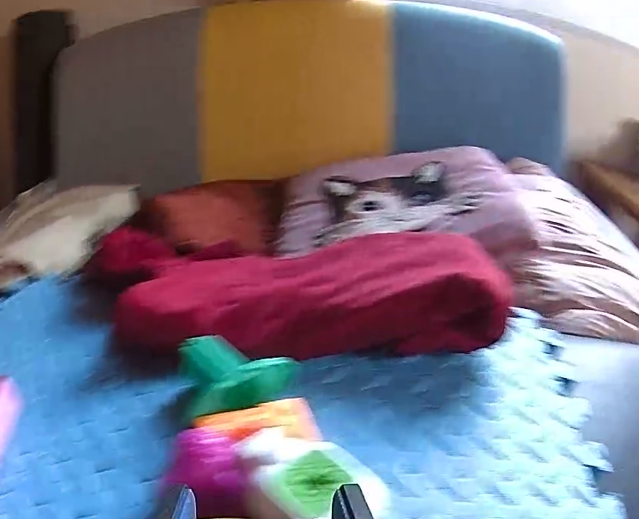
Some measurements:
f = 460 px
point column 120, row 147 observed depth: 938 mm.
farther target (the blue foam mat at column 461, row 451, point column 504, row 397): Point column 504, row 397.
range to point column 565, row 229: 581 mm.
farther from camera (point column 473, row 492 vs point column 88, row 379): Point column 88, row 379.
straight-line distance the blue foam mat at column 461, row 451 to point column 565, row 229: 438 mm.
camera depth of point column 372, row 365: 337 mm.
point column 131, row 37 camera depth: 896 mm.
